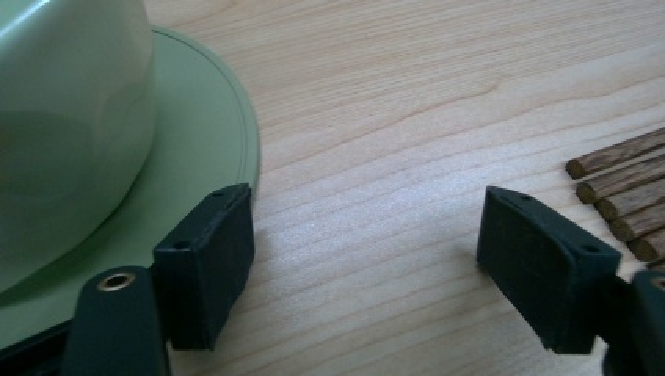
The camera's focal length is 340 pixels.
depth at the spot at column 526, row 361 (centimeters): 13.0
